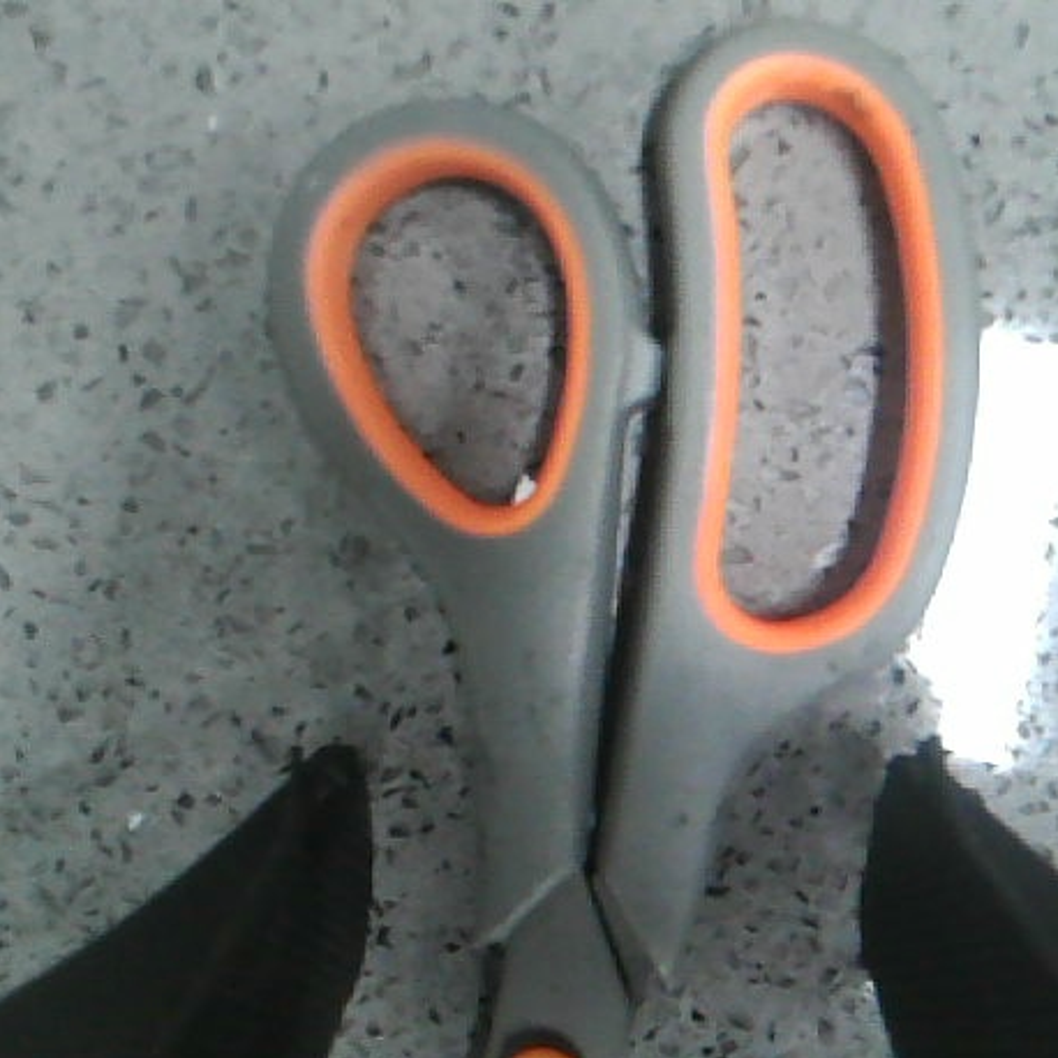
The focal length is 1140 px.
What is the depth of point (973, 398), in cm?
12.4
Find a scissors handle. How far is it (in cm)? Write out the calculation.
Position in the image: (712, 671)
Opposite edges: (652, 498), (952, 522)
Span in the image = √((952 − 652)² + (522 − 498)²) = 301 px
Actual span ≈ 3.3 cm
Distance = focal length × actual span / span in the image = 1140 × 3.3 / 301 = 12.5 cm
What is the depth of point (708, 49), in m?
0.127
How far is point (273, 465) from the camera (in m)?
0.136
